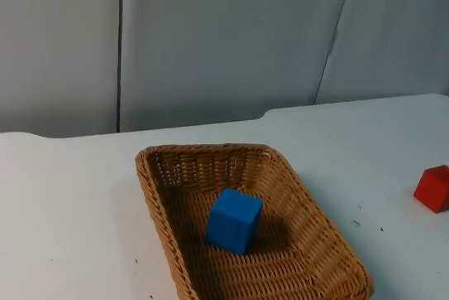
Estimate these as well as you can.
At the same range, which of the blue cube located at column 233, row 219 or the basket located at column 249, row 240 would return more points to a depth camera?
the basket
Which would need a smaller patch of clear table to be put down, the blue cube located at column 233, row 219 or the basket located at column 249, row 240?
the blue cube
